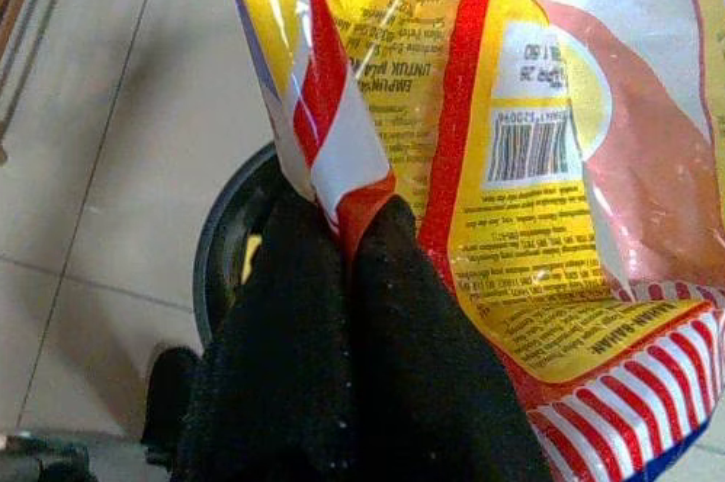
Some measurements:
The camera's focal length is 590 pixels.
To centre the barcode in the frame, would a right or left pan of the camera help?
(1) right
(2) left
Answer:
1
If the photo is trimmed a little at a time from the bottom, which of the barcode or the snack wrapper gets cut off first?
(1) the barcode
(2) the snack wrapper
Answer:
1
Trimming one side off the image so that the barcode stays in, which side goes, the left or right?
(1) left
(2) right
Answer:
1
